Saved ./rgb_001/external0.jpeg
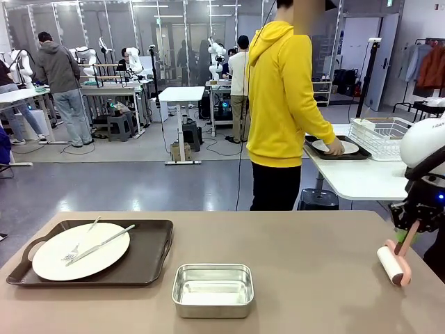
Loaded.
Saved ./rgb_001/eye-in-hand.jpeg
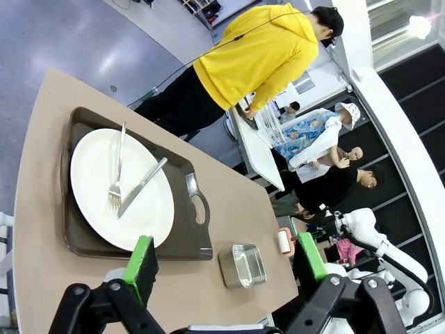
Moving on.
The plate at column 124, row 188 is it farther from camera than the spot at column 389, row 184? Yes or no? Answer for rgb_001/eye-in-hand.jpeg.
No.
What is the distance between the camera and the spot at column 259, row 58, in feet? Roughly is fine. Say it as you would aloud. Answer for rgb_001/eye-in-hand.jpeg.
Four feet.
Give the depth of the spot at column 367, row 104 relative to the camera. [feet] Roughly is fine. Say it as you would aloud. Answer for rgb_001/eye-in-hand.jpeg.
Thirteen feet.
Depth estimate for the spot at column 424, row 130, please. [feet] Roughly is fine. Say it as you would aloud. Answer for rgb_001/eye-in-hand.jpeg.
Ten feet.
